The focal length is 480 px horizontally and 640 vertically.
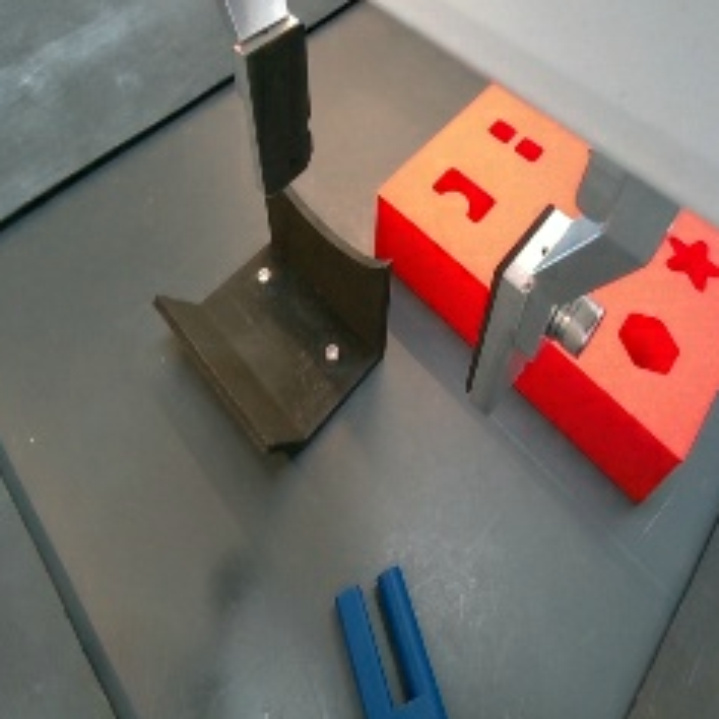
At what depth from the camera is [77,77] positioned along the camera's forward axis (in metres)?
0.411

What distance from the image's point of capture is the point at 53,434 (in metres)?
0.314

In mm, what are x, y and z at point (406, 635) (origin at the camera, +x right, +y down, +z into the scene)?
(25, 109, 252)

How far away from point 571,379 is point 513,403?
46 millimetres

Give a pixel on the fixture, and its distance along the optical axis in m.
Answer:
(278, 345), 0.338 m

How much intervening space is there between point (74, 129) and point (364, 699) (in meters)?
0.415

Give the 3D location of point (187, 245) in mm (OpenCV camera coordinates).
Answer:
(-141, -71, 388)

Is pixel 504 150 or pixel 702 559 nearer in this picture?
pixel 702 559

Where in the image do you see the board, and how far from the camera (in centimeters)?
(534, 184), 35.2 centimeters

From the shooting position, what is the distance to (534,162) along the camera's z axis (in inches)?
14.29

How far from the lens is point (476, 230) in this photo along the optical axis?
0.331 meters

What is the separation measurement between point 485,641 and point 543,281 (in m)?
0.209

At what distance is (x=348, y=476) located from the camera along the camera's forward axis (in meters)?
0.305

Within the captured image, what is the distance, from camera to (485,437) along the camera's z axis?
1.045 ft

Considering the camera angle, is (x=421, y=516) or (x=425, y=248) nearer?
(x=421, y=516)

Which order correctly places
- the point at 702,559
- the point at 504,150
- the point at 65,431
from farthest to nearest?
the point at 504,150 → the point at 65,431 → the point at 702,559

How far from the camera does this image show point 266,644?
10.33 inches

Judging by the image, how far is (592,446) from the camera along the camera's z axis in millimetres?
306

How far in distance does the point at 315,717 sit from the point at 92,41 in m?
0.449
